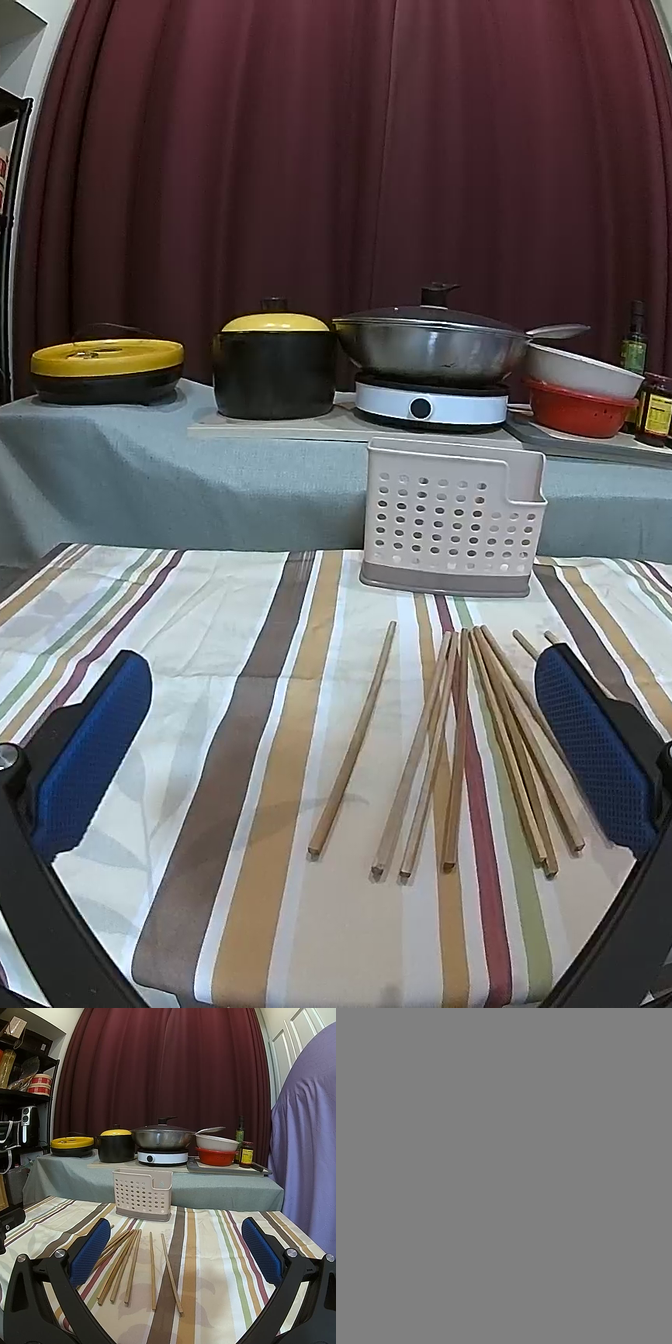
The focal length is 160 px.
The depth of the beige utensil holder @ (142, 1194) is 18.8 in.
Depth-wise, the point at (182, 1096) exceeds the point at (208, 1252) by 27.4 in.
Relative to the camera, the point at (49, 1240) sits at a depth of 12.4 in.
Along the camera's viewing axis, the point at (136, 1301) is 7.9 in out.
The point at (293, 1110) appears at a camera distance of 23.7 in.
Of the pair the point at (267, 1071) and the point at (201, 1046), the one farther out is the point at (201, 1046).
